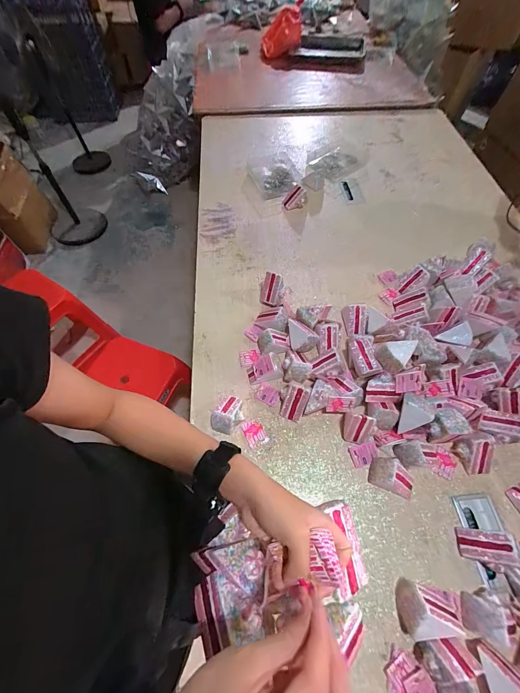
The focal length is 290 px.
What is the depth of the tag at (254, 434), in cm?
65.3
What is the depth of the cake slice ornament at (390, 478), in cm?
58.4
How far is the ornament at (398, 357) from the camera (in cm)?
64.7
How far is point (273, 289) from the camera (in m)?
0.79
